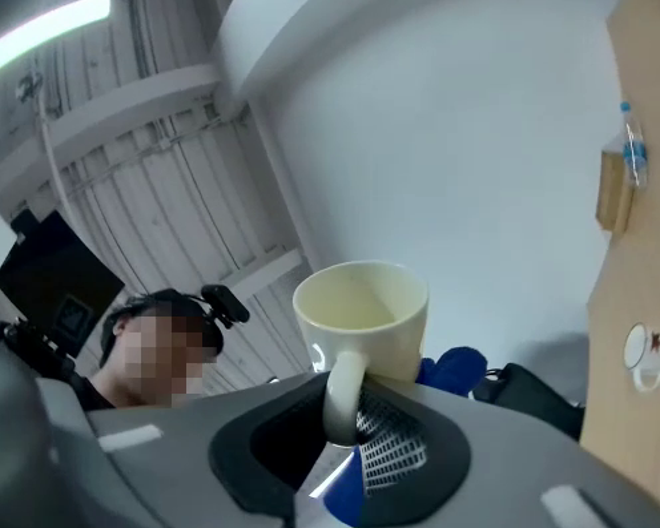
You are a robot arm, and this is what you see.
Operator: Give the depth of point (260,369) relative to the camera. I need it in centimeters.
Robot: Approximately 203 centimeters.
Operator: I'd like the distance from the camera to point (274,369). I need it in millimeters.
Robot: Approximately 2148 millimeters.
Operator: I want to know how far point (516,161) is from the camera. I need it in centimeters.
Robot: Approximately 48 centimeters.
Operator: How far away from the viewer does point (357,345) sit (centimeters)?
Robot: Approximately 10 centimeters.
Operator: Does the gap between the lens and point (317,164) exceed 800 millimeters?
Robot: Yes.
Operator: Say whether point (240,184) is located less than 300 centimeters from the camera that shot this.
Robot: Yes.
